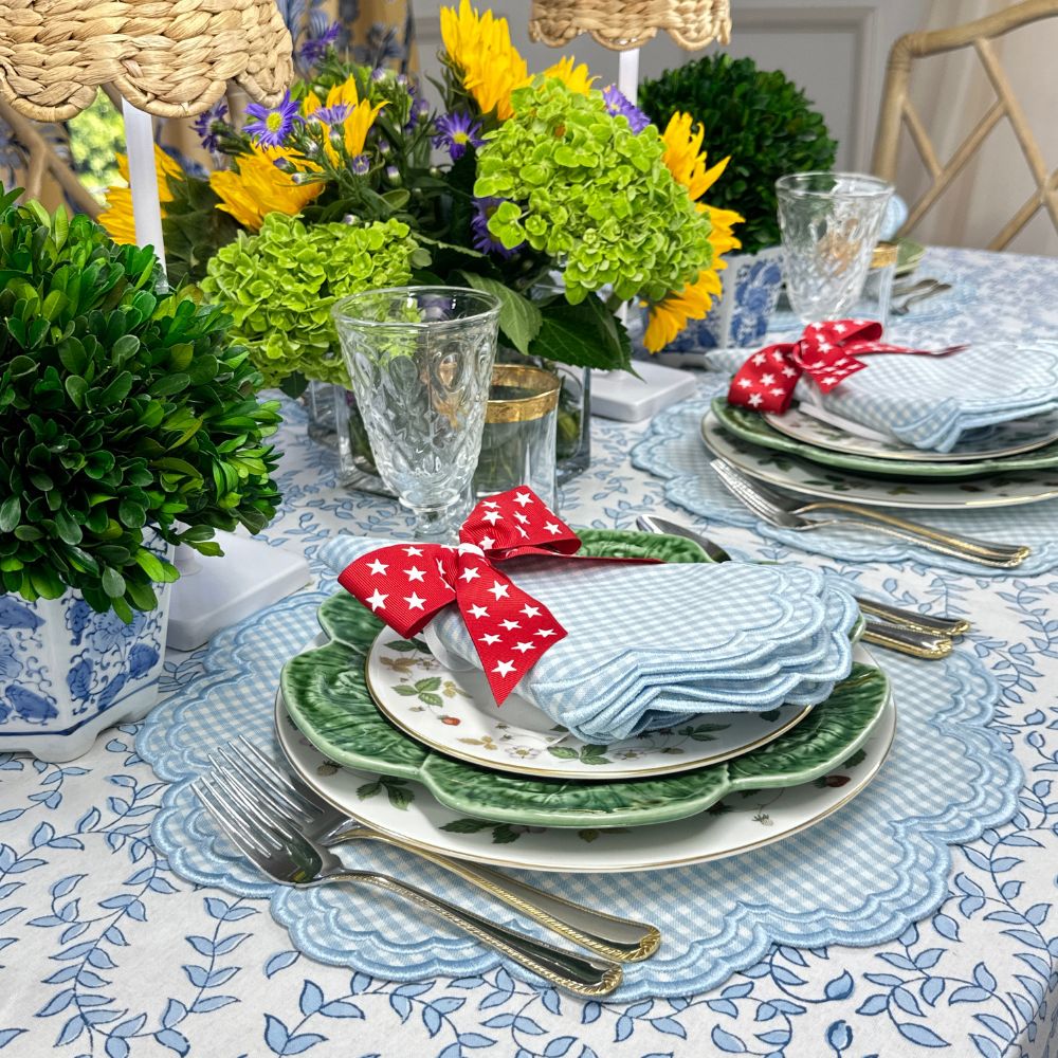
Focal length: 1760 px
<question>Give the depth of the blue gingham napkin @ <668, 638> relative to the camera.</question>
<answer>about 80.3 centimetres</answer>
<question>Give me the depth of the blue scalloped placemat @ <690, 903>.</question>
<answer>about 74.4 centimetres</answer>
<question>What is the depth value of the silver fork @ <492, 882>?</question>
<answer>about 74.0 centimetres</answer>
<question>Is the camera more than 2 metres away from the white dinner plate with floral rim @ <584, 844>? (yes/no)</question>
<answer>no</answer>
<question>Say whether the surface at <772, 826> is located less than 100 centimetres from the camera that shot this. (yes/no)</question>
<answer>yes</answer>
